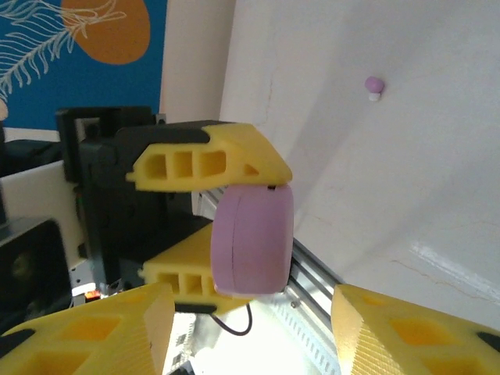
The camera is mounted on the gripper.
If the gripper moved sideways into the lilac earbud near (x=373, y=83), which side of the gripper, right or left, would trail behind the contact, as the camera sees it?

left

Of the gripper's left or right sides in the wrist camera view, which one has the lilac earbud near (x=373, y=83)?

right

